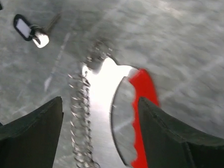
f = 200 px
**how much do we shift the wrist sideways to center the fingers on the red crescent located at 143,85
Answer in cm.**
Approximately 4.3 cm right.

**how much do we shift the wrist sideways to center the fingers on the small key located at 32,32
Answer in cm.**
Approximately 9.2 cm left.

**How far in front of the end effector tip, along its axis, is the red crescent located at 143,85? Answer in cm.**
Roughly 4.0 cm.

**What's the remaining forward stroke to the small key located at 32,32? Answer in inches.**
About 4.9 in.

